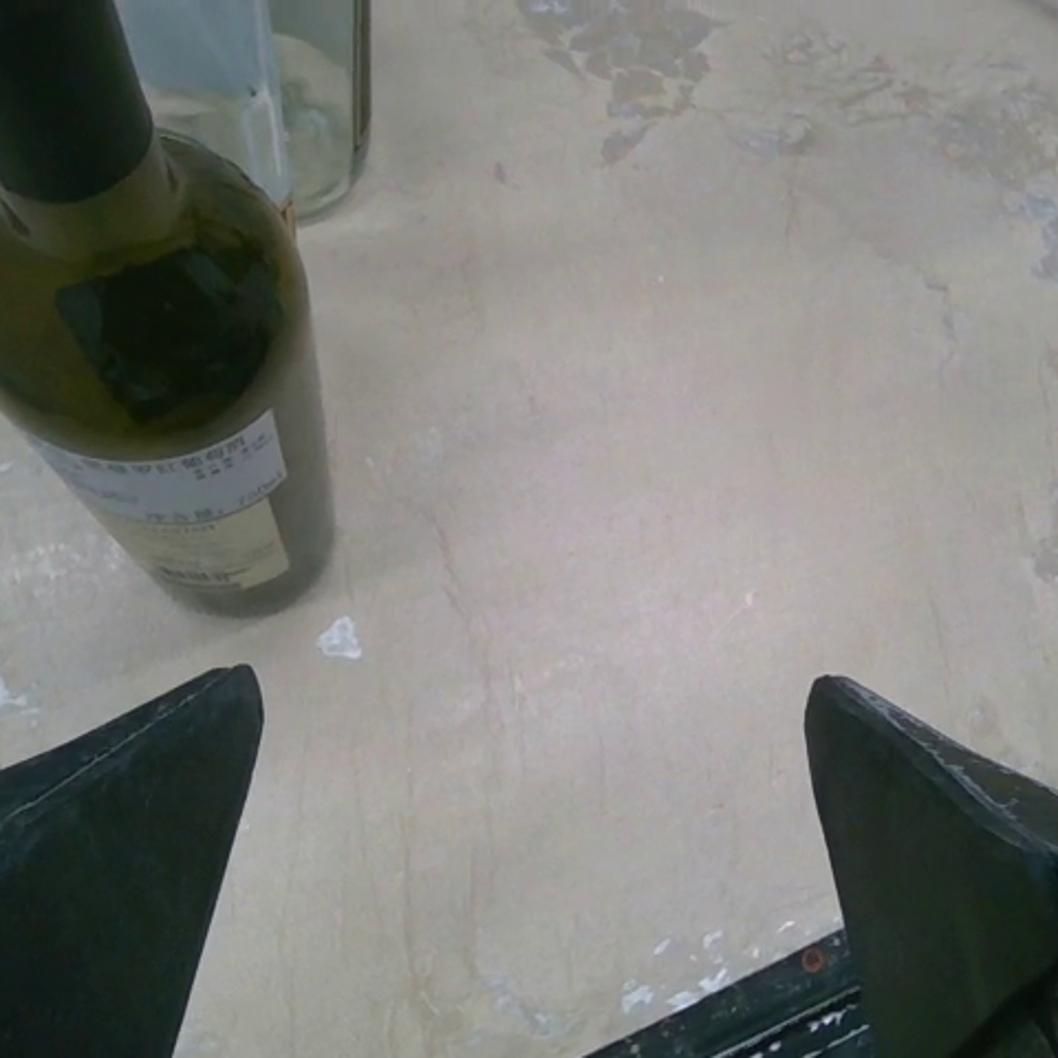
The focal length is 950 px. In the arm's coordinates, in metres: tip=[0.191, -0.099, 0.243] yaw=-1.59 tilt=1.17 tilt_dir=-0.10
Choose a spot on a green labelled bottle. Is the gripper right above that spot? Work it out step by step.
Green labelled bottle: pixel (122, 258)
Going straight down, the gripper lands at: (443, 785)
Offset right in the picture ≈ -0.076 m
Offset up in the picture ≈ 0.080 m
Picture right, in the arm's axes = (cos(yaw), sin(yaw)) = (cos(-1.59), sin(-1.59)) = (-0.019, -1.000)
Picture up, in the arm's axes = (-sin(yaw), cos(yaw)) = (1.000, -0.019)
Move = offset right × picture right + offset up × picture up = -0.076 × (-0.019, -1.000) + 0.080 × (1.000, -0.019) = (0.081, 0.074) m
Goal = tip + move = (0.191, -0.099) + (0.081, 0.074) = (0.272, -0.025) m
Length of the move = √(0.081² + 0.074²) = 0.110 m
Lined up (within 0.02 m)? 0.110 ≥ 0.02, so no
